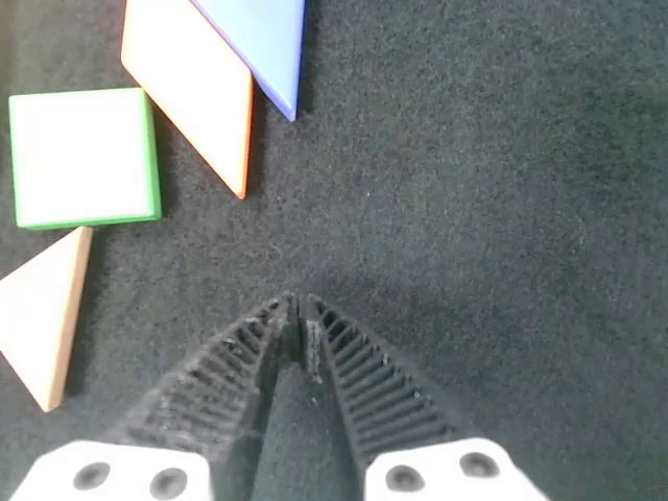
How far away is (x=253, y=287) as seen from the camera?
133mm

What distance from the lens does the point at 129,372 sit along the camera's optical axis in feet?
0.42

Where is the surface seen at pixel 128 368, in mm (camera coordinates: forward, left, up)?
(130, 54, -34)

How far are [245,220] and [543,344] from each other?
0.303 ft

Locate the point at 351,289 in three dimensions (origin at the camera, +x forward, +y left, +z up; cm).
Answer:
(13.4, -0.7, -1.3)

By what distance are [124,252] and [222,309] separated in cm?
3.1

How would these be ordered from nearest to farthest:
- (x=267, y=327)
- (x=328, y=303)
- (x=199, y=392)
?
(x=199, y=392) → (x=267, y=327) → (x=328, y=303)

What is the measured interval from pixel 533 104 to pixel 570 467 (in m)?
0.10

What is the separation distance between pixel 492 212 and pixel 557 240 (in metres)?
0.02

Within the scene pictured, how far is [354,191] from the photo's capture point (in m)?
0.14

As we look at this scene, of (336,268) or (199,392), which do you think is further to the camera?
(336,268)

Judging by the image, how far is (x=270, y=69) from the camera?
129 millimetres

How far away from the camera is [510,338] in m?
0.14

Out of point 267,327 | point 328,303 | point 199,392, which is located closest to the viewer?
point 199,392

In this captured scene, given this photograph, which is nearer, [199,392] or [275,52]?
[199,392]

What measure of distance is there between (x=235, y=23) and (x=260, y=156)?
0.04m

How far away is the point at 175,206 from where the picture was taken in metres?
0.13

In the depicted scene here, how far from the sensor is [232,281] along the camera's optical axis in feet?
0.44

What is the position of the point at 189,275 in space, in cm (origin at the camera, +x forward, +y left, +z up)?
(13.2, 3.9, -0.9)

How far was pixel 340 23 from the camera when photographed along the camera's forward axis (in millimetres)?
137

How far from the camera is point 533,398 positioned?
0.448ft

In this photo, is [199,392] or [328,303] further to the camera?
[328,303]
